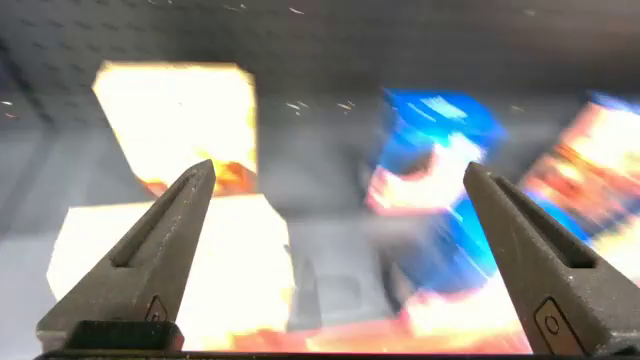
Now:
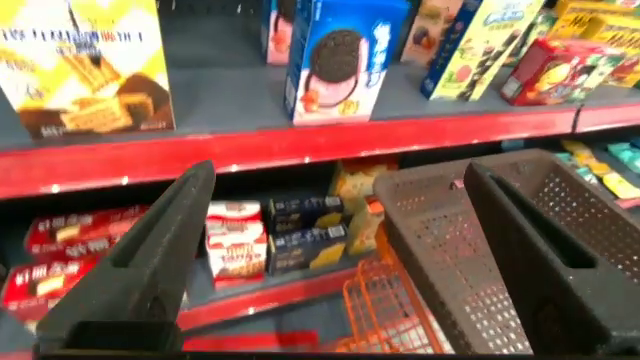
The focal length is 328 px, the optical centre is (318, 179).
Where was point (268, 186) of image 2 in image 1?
hidden
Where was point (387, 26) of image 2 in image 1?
hidden
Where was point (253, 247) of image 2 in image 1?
out of view
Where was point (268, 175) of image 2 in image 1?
hidden
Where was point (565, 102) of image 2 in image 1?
out of view
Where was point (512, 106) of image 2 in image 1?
out of view
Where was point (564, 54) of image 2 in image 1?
out of view
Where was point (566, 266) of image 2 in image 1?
on the gripper
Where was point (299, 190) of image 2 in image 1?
hidden
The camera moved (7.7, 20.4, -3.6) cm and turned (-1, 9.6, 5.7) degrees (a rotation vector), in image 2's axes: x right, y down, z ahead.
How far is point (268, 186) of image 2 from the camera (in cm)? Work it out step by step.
Match in image 1: hidden, so can't triangulate
Estimated depth: about 80.2 cm
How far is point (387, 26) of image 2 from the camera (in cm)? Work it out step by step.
Match in image 1: hidden, so can't triangulate
Estimated depth: about 32.0 cm
